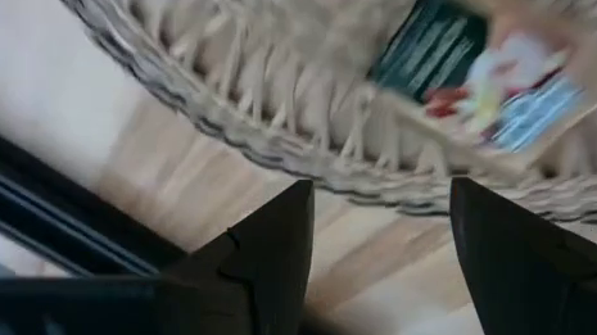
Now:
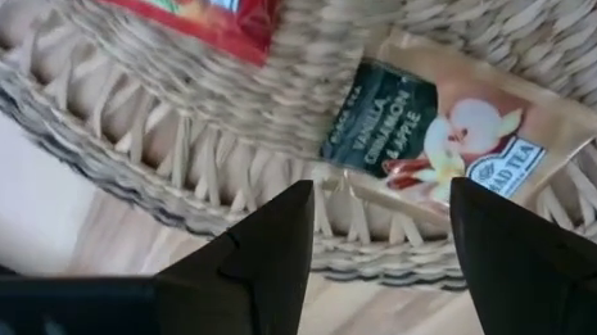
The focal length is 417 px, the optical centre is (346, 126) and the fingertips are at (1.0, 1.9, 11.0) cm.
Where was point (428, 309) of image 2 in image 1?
[438, 241]
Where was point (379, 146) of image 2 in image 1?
[427, 72]
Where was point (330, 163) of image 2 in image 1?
[376, 85]
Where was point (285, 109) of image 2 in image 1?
[341, 28]
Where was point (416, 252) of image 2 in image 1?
[439, 183]
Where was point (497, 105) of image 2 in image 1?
[546, 44]
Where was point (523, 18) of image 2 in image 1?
out of view
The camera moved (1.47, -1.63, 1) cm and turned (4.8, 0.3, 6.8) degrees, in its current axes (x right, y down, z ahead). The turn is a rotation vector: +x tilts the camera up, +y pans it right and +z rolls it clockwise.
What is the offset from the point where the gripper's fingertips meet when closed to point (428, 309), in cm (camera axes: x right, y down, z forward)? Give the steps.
Match in image 1: (438, 241)
Lens distortion: small
Corrected for the turn = (438, 241) rotated by (-4.8, -0.3, -6.8) degrees = (453, 267)
Shift in y = 267 − 309 = -42 px
Pixels from centre = 267 − 126 = 141 px
Depth = (focal length × move down − pixels from centre × move ahead) / shift = (417 × (-1.63) − 141 × 1) / (-42) = (-679.71 − 141) / (-42) = -820.71 / (-42) = 19.5 cm
Right of the camera = (x − centre x) × depth / focal length = (428 − 346) × 19.5 / 417 = 3.8 cm
Down from the camera = (y − centre y) × depth / focal length = (309 − 126) × 19.5 / 417 = 8.6 cm
Offset = (right, down, depth) − fingertips = (3.8, 8.6, 19.5) − (1.0, 1.9, 11.0) = (2.8, 6.7, 8.5) cm
Would closing now pinch that exact spot? no
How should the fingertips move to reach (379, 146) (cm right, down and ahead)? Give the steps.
Match in image 1: (427, 72)
Lens distortion: small
Corrected for the turn = (427, 72) rotated by (-4.8, -0.3, -6.8) degrees = (419, 98)
Shift in y = 98 − 146 = -48 px
Pixels from centre = 98 − 126 = -28 px
Depth = (focal length × move down − pixels from centre × move ahead) / shift = (417 × (-1.63) − (-28) × 1) / (-48) = (-679.71 − (-28)) / (-48) = -651.71 / (-48) = 13.6 cm
Right of the camera = (x − centre x) × depth / focal length = (379 − 346) × 13.6 / 417 = 1.1 cm
Down from the camera = (y − centre y) × depth / focal length = (146 − 126) × 13.6 / 417 = 0.7 cm
Offset = (right, down, depth) − fingertips = (1.1, 0.7, 13.6) − (1.0, 1.9, 11.0) = (0.1, -1.2, 2.6) cm
Would closing now pinch that exact spot? no
